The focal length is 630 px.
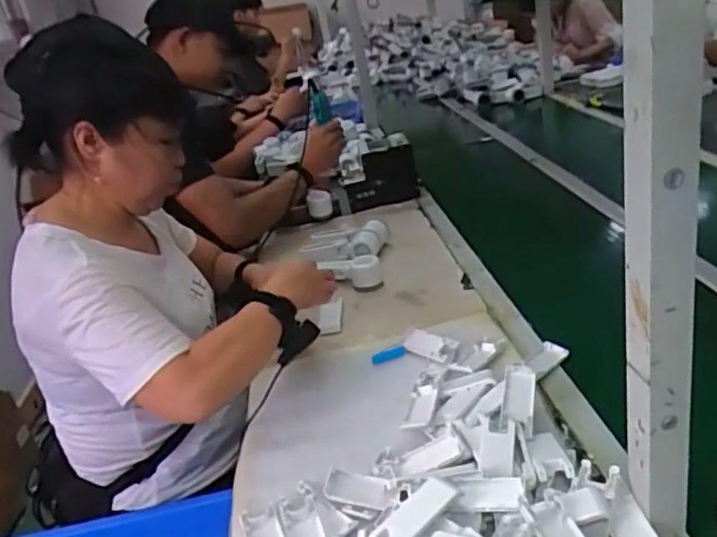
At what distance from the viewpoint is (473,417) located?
758 millimetres

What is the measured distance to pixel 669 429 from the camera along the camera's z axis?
1.802 ft

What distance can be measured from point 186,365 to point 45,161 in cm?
39.9

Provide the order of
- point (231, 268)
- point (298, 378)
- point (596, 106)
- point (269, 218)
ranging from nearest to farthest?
point (298, 378), point (231, 268), point (269, 218), point (596, 106)

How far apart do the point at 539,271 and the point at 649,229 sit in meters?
1.346

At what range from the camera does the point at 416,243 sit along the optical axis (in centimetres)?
145.3

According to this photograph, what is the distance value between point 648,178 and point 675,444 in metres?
0.250

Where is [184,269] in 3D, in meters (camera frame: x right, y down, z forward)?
(-0.280, 0.002, 1.040)

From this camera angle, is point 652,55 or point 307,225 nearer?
point 652,55

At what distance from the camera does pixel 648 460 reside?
1.872 feet

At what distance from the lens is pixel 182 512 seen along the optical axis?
2.837ft

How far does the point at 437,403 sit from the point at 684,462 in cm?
32.6

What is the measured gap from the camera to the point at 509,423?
72.1 cm

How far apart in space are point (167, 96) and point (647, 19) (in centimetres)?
62.7

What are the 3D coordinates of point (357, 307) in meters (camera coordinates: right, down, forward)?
(-0.001, 0.073, 1.199)

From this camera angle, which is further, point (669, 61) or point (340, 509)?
point (340, 509)

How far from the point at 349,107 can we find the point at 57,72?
62.96 inches

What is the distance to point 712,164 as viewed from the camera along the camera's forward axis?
143.3 cm

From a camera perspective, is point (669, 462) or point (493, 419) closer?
point (669, 462)

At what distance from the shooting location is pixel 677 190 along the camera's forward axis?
46.3 centimetres

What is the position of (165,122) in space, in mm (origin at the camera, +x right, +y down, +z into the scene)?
(-260, -197, 874)

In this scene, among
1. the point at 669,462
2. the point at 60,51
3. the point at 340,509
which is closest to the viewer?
the point at 669,462

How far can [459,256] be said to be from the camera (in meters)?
1.258
